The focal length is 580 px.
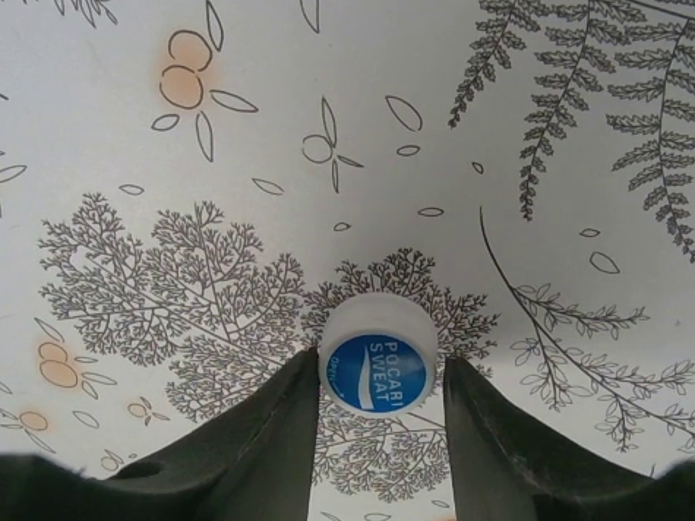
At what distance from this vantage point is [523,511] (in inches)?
2.29

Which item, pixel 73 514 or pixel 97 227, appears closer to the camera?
pixel 73 514

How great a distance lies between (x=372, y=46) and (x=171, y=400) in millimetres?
116

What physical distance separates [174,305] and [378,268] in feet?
0.18

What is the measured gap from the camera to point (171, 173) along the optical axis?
0.14 meters

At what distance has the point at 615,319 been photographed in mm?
141

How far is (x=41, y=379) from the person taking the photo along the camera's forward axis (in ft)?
0.57

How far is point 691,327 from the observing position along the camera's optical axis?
139 millimetres

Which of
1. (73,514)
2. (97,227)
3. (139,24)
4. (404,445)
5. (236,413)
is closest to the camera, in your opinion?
(73,514)

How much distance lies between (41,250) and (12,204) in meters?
0.01

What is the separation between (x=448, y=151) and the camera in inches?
5.00

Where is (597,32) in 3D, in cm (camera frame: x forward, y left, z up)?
(11.2, -4.9, 4.5)

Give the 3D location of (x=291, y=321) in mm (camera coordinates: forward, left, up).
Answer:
(154, 15, -16)

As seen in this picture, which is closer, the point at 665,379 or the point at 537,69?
the point at 537,69

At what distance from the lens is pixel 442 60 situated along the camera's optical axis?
11.9cm

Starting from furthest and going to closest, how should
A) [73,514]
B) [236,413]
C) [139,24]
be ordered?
[139,24] → [236,413] → [73,514]

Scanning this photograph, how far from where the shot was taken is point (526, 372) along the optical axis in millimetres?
152

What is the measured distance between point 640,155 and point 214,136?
0.09 metres

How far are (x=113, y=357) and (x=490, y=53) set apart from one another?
129mm

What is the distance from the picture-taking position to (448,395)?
13.1 centimetres

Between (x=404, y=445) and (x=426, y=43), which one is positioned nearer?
(x=426, y=43)

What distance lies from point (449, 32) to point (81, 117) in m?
0.08

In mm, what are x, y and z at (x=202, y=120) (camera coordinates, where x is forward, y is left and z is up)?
(131, 32, 31)
